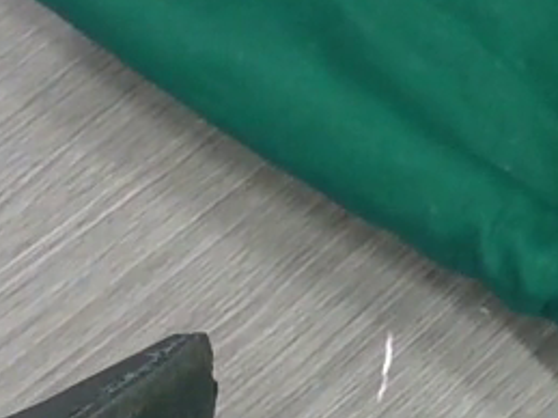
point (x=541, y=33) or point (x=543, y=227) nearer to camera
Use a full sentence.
Looking at point (x=541, y=33) and point (x=543, y=227), what sits nearer the lens is point (x=543, y=227).

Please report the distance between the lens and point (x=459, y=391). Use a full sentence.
Relative to the camera, point (x=459, y=391) sits at a depth of 332 millimetres.

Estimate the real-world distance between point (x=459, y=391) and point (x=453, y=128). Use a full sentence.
Between point (x=459, y=391) and point (x=453, y=128), the distance is 98 millimetres.

